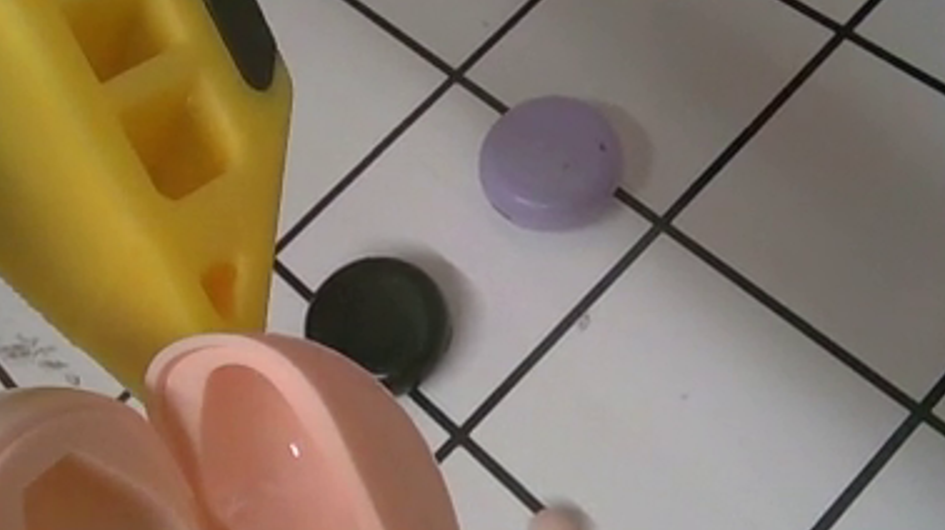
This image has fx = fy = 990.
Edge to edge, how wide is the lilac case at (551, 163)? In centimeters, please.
5.0 centimeters
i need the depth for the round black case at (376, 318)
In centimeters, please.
32.6 centimeters
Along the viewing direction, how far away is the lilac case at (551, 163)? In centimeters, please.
33.3 centimeters
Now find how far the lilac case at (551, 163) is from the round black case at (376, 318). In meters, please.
0.079 meters
